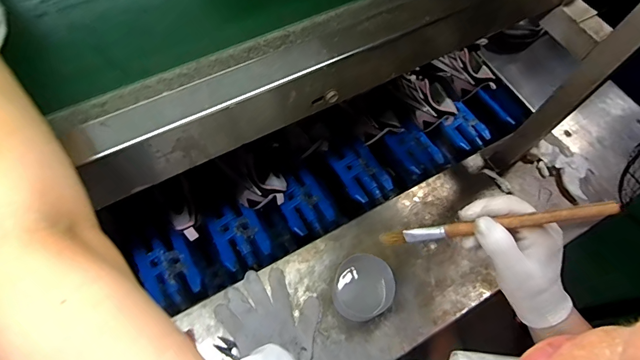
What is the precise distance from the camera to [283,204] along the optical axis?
2.455ft

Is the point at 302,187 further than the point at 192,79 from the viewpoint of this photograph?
Yes

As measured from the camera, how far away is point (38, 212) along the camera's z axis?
0.698ft

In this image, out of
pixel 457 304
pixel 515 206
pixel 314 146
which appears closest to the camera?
pixel 515 206

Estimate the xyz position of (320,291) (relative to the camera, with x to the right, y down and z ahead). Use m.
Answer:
(0.001, 0.192, 0.648)

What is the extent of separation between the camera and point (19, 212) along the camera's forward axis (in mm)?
206

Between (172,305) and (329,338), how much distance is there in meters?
0.29

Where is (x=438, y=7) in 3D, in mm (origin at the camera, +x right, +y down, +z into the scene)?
(134, -194, 421)

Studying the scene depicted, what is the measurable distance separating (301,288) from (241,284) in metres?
0.10

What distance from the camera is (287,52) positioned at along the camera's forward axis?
37.5 cm

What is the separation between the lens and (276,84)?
362mm

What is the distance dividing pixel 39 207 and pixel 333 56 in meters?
0.28

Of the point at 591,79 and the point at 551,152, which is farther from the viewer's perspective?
the point at 551,152

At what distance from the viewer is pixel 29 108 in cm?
26.2

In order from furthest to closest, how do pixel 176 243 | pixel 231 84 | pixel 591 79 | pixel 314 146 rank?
pixel 314 146
pixel 176 243
pixel 591 79
pixel 231 84

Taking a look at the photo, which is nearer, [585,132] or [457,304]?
[457,304]

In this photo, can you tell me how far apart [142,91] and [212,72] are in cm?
6.7

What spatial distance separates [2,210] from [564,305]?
0.42 meters

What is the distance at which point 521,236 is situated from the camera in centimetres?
31.8

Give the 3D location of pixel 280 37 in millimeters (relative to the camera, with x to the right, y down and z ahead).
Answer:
(-42, -150, 393)

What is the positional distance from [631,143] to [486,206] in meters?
0.74

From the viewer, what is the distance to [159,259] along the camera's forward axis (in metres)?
0.69

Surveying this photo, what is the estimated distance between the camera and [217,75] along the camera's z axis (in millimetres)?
361
